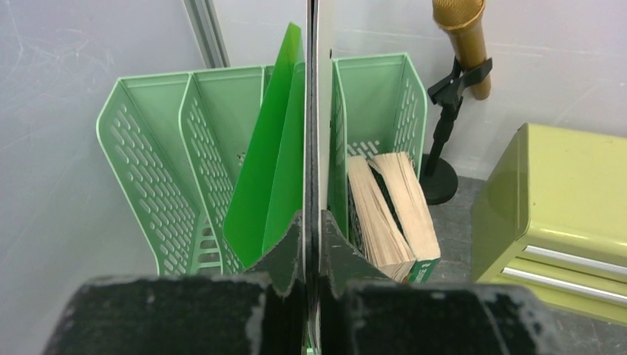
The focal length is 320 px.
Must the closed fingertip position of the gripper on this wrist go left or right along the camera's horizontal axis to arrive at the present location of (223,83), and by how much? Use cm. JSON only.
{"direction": "left", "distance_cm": 10.6}

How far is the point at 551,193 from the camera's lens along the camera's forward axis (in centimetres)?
33.7

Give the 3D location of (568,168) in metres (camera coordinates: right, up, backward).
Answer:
(0.275, 0.010, -0.349)

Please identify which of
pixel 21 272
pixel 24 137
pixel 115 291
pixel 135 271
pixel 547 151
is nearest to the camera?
pixel 115 291

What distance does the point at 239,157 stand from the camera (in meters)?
0.461

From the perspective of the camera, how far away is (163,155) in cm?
43.2

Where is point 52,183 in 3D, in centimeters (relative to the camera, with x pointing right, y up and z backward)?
(-27.8, -0.6, -33.0)

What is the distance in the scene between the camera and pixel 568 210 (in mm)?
326

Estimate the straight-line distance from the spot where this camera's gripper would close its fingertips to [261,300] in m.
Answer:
0.116

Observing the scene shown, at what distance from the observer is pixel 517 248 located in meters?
0.357

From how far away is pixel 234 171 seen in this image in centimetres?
47.5

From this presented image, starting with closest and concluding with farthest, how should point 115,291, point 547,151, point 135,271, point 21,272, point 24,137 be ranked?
point 115,291, point 24,137, point 21,272, point 547,151, point 135,271

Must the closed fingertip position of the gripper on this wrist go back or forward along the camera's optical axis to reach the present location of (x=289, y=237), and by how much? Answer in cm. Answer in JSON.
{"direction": "back", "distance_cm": 4.1}

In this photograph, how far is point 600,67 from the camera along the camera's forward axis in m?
0.423

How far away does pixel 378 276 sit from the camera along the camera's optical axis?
0.252 feet

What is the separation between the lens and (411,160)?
0.354 metres

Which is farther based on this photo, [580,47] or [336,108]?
[580,47]

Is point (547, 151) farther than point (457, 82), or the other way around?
point (457, 82)

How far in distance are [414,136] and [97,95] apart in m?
0.362

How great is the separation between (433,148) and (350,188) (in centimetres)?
23.9

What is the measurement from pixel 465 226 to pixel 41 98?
57.6 centimetres

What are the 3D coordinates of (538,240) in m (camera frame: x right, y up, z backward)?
(0.231, -0.065, -0.332)

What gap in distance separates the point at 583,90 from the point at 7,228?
70.7 cm

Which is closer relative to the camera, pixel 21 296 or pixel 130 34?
pixel 21 296

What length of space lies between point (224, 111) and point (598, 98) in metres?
0.521

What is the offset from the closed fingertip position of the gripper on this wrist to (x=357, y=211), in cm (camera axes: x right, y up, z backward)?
(4.0, -1.4, -16.6)

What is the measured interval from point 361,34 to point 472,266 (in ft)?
1.260
